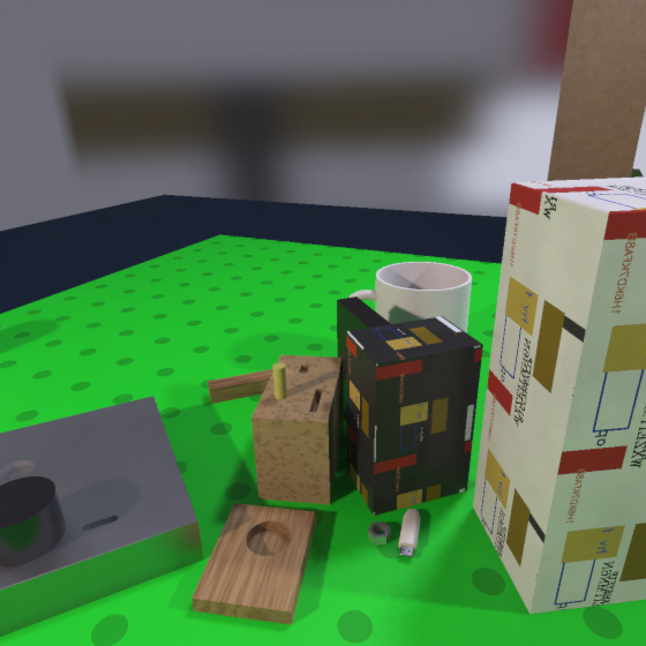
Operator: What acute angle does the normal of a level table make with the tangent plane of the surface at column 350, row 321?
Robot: 1°
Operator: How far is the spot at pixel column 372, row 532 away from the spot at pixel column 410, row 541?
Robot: 24 millimetres
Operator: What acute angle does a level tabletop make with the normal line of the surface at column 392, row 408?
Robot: 0°
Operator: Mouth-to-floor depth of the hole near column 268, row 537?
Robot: 8 millimetres
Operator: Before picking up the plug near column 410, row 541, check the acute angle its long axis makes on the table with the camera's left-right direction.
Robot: 74°
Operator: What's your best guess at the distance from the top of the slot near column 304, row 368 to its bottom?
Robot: 5 millimetres
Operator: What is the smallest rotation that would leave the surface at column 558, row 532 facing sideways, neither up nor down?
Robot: 0°
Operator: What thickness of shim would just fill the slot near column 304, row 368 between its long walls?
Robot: 7 millimetres
